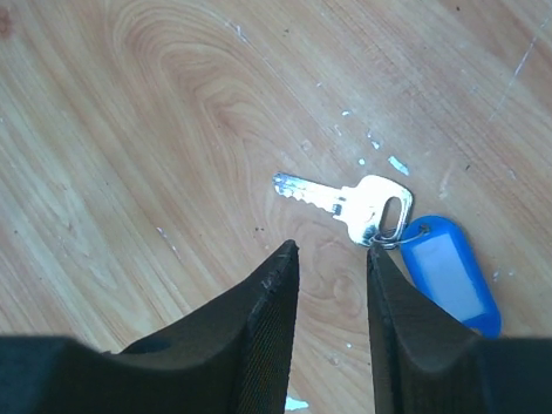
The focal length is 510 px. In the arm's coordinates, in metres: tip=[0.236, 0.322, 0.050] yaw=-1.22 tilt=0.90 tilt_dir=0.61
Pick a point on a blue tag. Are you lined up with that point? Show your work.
Blue tag: at (437, 253)
Going straight down, the gripper lands at: (363, 240)
Offset right in the image ≈ 0.028 m
Offset up in the image ≈ -0.003 m
Image right, in the arm's axes = (cos(yaw), sin(yaw)) = (cos(-1.22), sin(-1.22)) = (0.344, -0.939)
Image up, in the arm's axes = (-sin(yaw), cos(yaw)) = (0.939, 0.344)
Move = offset right × image right + offset up × image up = 0.028 × (0.344, -0.939) + (-0.003) × (0.939, 0.344) = (0.007, -0.027) m
Target = tip + move = (0.236, 0.322) + (0.007, -0.027) = (0.243, 0.295) m
Length of the move = √(0.007² + (-0.027)²) = 0.028 m
Lined up (within 0.02 m)? 0.028 ≥ 0.02, so no
